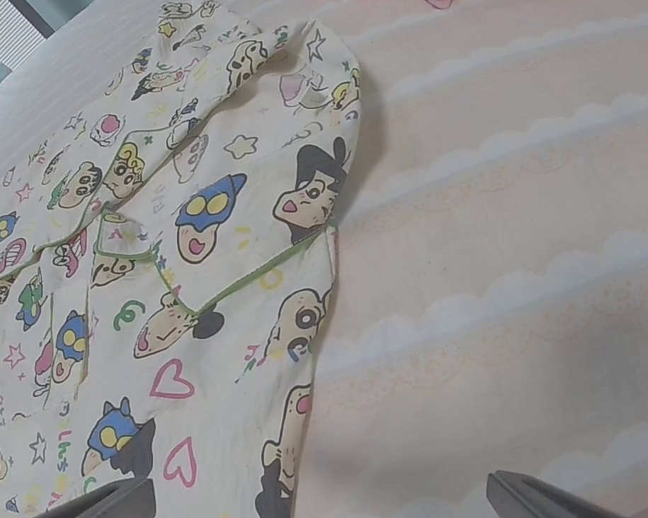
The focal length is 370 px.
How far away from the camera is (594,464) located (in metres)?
0.10

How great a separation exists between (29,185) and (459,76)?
1.557 feet

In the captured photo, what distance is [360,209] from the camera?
7.41 inches

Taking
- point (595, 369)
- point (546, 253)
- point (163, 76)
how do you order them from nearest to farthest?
point (595, 369)
point (546, 253)
point (163, 76)

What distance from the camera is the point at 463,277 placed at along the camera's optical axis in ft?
0.50

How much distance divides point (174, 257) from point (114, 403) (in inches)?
3.45

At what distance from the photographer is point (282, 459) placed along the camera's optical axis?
135 mm

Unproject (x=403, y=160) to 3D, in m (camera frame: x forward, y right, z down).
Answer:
(0.194, 0.043, -0.053)

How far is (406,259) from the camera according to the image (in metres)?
0.17

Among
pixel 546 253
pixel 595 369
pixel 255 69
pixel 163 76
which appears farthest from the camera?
pixel 163 76

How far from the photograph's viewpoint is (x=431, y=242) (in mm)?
166

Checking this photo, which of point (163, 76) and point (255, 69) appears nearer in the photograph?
point (255, 69)

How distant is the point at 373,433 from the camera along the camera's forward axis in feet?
0.44

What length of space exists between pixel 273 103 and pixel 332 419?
0.713ft

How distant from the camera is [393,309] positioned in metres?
0.16

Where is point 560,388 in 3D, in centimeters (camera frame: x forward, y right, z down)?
(12.1, 9.2, 4.8)

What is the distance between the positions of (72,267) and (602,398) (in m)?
0.33

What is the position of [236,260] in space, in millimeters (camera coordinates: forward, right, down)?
(183, -44, 0)

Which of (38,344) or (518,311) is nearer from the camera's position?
(518,311)

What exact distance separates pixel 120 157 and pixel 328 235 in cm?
20.2

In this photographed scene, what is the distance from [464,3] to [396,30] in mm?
62

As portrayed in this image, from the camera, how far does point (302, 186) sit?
182mm

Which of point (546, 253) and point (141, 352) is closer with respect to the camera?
point (546, 253)
